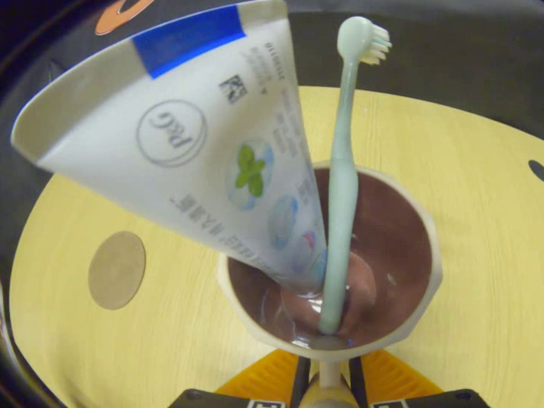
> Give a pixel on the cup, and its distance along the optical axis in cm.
(421,261), 8.7cm
